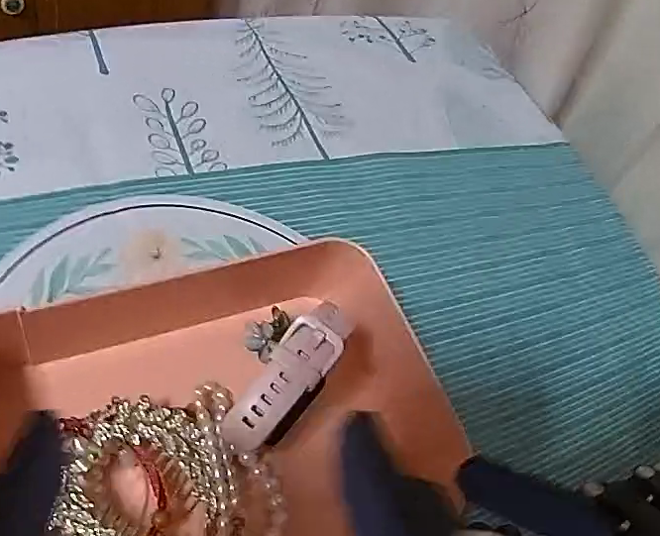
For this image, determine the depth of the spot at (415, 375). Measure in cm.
~24.0cm
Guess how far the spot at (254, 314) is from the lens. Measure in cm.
~27.2cm
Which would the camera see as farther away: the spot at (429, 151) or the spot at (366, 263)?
the spot at (429, 151)
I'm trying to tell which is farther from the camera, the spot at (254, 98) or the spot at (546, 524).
the spot at (254, 98)
